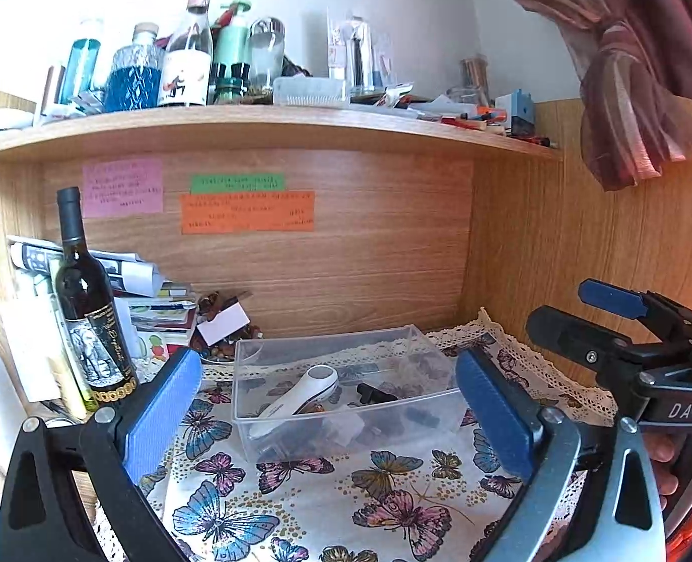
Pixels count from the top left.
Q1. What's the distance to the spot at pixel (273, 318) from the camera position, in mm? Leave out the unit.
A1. 508

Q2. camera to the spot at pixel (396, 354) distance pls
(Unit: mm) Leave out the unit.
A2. 486

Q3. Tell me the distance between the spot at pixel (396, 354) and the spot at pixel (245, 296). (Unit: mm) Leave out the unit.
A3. 259

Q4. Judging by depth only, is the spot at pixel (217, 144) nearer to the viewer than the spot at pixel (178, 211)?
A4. yes

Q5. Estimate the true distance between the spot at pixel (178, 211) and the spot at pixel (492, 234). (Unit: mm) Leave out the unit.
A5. 535

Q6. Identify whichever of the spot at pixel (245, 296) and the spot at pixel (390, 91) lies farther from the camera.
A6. spot at pixel (245, 296)

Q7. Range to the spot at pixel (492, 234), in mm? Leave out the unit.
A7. 523

